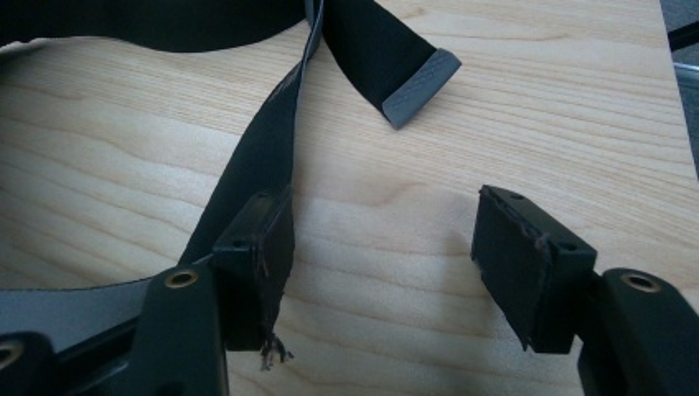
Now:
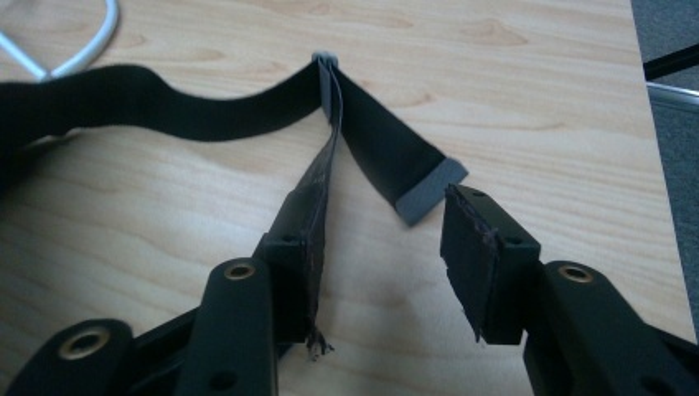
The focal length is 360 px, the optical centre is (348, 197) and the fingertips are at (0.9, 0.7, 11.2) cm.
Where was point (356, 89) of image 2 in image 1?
out of view
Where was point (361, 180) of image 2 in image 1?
[345, 86]
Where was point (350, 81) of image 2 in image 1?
out of view
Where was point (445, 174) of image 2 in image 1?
[436, 67]
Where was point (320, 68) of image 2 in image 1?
out of view
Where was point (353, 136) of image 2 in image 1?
[335, 34]
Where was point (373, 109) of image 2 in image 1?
[357, 3]
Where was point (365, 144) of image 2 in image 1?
[348, 44]
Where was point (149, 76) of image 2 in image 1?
out of view
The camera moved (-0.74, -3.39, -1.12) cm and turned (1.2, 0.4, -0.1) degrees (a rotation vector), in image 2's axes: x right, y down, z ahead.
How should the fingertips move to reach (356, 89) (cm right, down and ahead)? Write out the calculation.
Match in image 1: out of view, so can't triangulate
Estimated depth: about 14.3 cm
Right of the camera = (x - centre x) * depth / focal length = (356 - 348) * 14.3 / 360 = 0.3 cm
Down from the camera = (y - centre y) * depth / focal length = (89 - 197) * 14.3 / 360 = -4.3 cm
Offset = (right, down, depth) - fingertips = (0.3, -4.3, 14.3) - (0.9, 0.7, 11.2) = (-0.6, -5.0, 3.1) cm
Would the fingertips close on that exact spot? no
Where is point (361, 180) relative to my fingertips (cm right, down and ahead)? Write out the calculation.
Match in image 1: (345, 86)
Lens distortion: small
Without the rotation = (345, 86) rotated by (-1.2, -0.4, 0.1) degrees = (343, 94)
Parallax in y = 94 - 180 = -86 px
Pixels from centre = 94 - 197 = -103 px
Depth = (focal length * move down - pixels from centre * move ahead) / parallax = (360 * (-3.39) - (-103) * (-1.12)) / (-86) = (-1220.4 - 115.36) / (-86) = -1335.76 / (-86) = 15.5 cm
Right of the camera = (x - centre x) * depth / focal length = (361 - 348) * 15.5 / 360 = 0.6 cm
Down from the camera = (y - centre y) * depth / focal length = (180 - 197) * 15.5 / 360 = -0.7 cm
Offset = (right, down, depth) - fingertips = (0.6, -0.7, 15.5) - (0.9, 0.7, 11.2) = (-0.3, -1.4, 4.3) cm
Would the fingertips close on that exact spot? no
